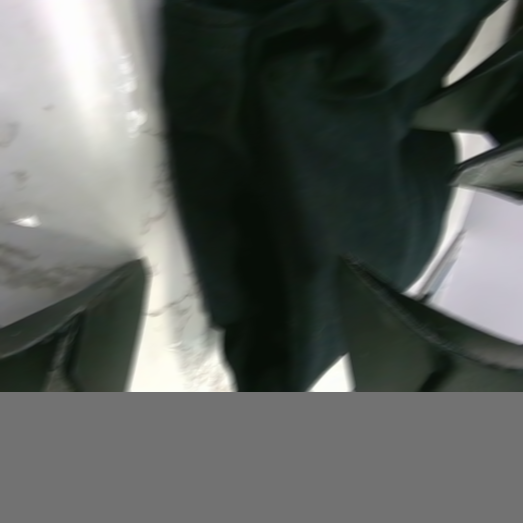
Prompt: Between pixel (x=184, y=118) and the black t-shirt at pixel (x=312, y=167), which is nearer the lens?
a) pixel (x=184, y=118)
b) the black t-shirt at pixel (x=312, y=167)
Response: a) pixel (x=184, y=118)

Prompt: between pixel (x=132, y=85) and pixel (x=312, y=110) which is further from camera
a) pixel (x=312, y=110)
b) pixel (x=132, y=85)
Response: a) pixel (x=312, y=110)

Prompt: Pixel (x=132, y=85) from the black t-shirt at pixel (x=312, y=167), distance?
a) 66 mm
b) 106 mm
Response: a) 66 mm

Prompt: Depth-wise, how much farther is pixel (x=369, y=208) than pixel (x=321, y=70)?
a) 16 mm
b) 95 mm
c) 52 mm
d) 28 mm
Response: c) 52 mm

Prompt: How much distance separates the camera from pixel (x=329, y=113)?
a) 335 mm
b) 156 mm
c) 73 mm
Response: b) 156 mm

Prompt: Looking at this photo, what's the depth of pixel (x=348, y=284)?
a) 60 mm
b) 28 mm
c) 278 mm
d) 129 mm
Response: d) 129 mm

